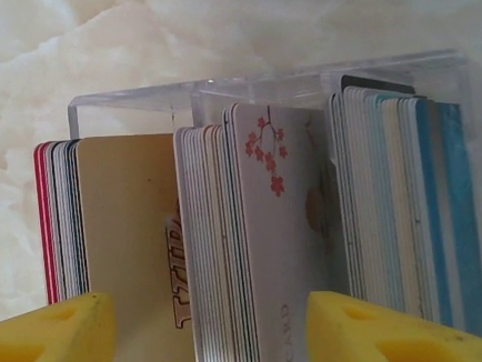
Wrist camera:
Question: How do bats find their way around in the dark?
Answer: Many bats make high-pitched calls and listen for the echoes.

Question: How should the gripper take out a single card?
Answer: Pinch it lightly by its upper edge and draw it straight out so the neighbouring cards stay put.

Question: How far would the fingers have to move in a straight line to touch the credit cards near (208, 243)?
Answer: roughly 0.015 m

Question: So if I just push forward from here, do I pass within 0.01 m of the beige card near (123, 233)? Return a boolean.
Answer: false

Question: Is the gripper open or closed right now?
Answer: It is open.

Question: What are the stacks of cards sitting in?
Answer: A clear plastic holder.

